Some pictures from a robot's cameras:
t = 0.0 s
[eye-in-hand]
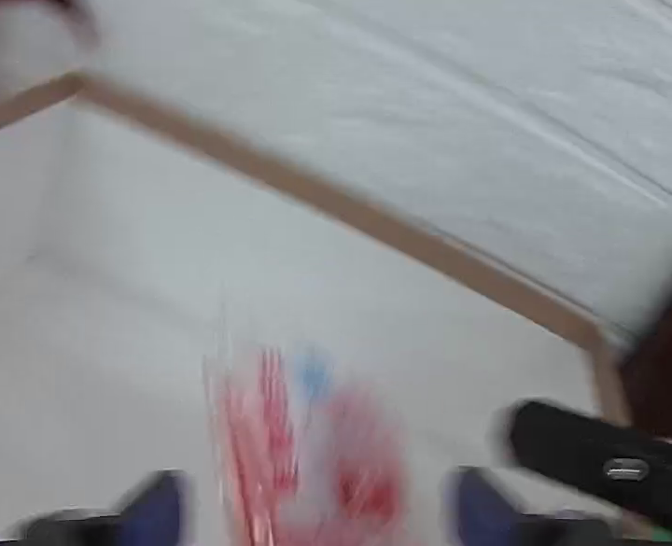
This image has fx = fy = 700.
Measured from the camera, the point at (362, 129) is 324 mm away.
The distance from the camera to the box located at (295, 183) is 337 mm.
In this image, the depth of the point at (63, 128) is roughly 328 mm.
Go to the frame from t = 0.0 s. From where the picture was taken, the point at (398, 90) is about 313 mm away.
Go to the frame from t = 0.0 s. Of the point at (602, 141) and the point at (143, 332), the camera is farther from the point at (143, 332).
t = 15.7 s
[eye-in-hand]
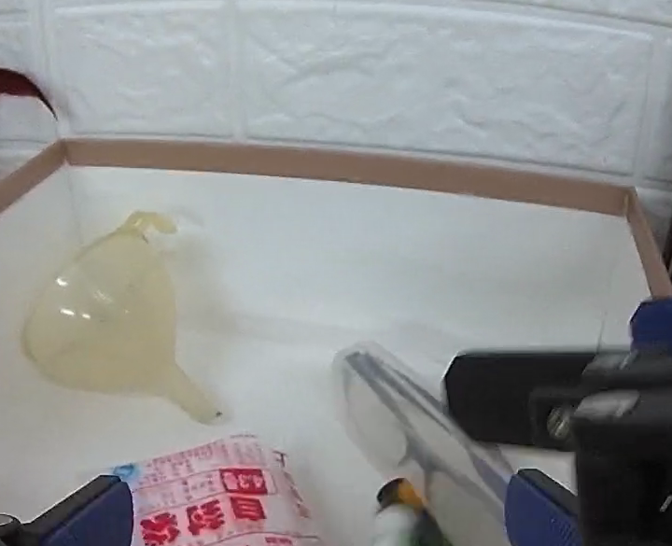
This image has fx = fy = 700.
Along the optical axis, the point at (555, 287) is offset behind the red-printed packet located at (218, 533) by 99 mm.
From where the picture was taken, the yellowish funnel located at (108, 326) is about 342 mm away.
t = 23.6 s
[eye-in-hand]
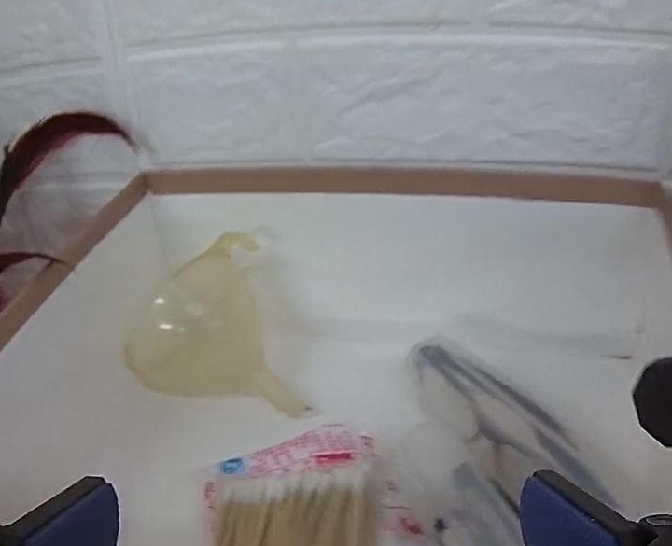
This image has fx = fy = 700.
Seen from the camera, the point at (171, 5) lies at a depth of 350 mm.
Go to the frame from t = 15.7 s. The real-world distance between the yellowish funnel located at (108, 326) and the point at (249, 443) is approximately 104 mm.
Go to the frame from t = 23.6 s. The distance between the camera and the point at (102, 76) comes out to 381 mm.
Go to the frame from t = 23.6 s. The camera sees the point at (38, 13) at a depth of 365 mm.
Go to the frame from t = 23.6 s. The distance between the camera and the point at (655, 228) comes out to 336 mm.
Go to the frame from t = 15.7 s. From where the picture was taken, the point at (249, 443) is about 292 mm away.
